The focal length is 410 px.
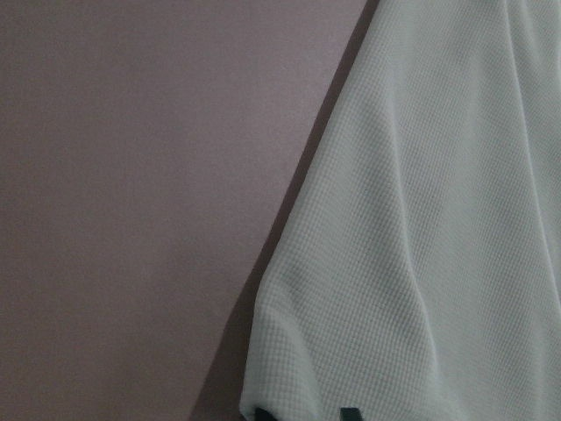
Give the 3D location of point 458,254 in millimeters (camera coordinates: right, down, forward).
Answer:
(98, 23, 225)

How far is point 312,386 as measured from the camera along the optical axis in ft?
0.534

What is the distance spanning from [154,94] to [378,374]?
0.489 ft

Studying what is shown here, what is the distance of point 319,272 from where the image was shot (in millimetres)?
178

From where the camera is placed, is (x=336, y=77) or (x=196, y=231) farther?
(x=336, y=77)

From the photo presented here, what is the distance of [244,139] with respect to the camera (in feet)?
0.563

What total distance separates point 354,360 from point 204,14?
0.524 ft

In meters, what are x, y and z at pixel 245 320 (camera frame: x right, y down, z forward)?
(-0.014, 0.043, 0.163)

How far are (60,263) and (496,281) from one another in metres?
0.228

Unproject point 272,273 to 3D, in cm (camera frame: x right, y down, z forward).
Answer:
(-0.4, 2.5, 16.9)

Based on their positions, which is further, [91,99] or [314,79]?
[314,79]

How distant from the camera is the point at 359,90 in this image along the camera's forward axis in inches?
7.83

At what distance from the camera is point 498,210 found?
0.246 metres

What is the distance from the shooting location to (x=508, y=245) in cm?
24.8

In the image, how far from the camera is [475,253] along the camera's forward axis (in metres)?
0.233

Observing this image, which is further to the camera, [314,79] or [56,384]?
[314,79]

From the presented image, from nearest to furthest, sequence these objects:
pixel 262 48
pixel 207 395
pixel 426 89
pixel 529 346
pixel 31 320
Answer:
pixel 31 320 → pixel 207 395 → pixel 262 48 → pixel 426 89 → pixel 529 346

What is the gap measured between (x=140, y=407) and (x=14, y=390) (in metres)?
0.039

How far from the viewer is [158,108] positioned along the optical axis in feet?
0.509

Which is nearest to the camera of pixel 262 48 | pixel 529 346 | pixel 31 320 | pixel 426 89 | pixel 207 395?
pixel 31 320

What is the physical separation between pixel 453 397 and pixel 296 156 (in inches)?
5.91

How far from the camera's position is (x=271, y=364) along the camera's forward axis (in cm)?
15.3

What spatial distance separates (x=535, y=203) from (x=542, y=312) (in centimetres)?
6.9
